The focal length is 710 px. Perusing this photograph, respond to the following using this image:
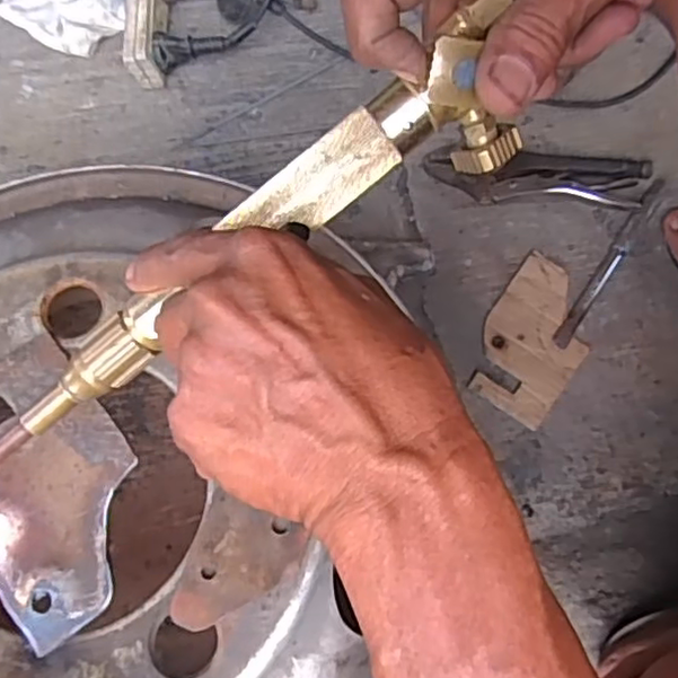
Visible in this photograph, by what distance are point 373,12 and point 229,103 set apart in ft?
1.658

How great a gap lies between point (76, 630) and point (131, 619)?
2.7 cm

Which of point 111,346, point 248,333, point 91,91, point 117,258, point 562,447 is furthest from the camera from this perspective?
point 91,91

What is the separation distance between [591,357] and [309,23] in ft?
1.450

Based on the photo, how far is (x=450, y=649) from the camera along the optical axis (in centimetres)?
18.8

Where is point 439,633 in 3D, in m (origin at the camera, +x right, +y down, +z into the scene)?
(0.027, 0.080, 0.190)

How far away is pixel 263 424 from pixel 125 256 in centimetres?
25.7

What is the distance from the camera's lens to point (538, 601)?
18.9 cm

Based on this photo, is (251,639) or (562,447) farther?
(562,447)

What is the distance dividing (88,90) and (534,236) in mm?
463

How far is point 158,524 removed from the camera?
0.594m

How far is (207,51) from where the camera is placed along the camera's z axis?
2.267ft

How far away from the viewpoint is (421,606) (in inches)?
7.60

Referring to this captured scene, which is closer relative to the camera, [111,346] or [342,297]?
[342,297]

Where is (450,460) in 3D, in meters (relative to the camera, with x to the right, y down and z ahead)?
(0.033, 0.036, 0.206)

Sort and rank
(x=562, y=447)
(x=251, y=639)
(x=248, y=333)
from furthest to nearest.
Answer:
(x=562, y=447) > (x=251, y=639) > (x=248, y=333)

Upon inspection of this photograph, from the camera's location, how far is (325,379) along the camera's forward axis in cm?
21.0

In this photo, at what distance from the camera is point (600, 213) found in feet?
2.239

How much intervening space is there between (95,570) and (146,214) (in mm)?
219

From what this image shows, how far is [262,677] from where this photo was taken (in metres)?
0.359

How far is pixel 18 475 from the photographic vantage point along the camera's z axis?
15.08 inches

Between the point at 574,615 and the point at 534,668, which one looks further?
the point at 574,615

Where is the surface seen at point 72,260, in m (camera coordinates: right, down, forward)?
(-0.159, -0.047, 0.428)
